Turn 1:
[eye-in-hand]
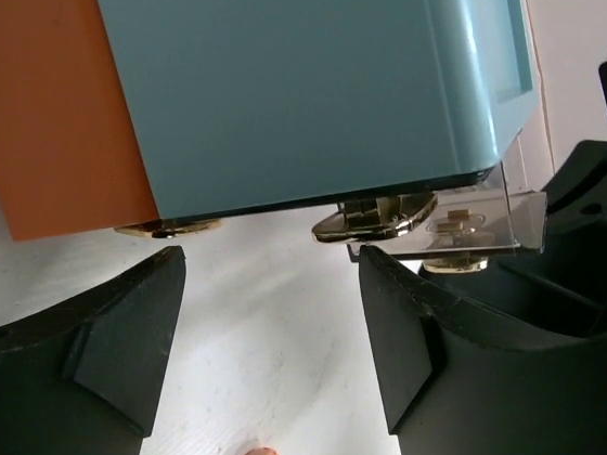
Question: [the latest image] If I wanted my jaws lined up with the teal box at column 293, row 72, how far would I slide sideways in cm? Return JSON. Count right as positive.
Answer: {"right_cm": 0.7}

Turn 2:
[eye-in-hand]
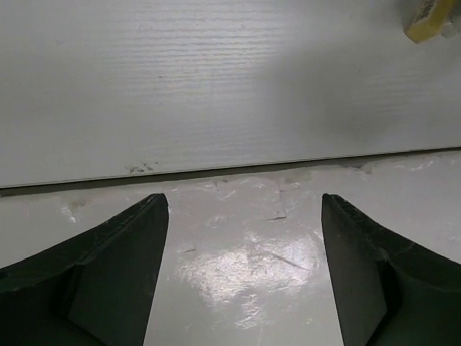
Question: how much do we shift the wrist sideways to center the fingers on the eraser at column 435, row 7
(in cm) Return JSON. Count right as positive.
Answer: {"right_cm": 12.7}

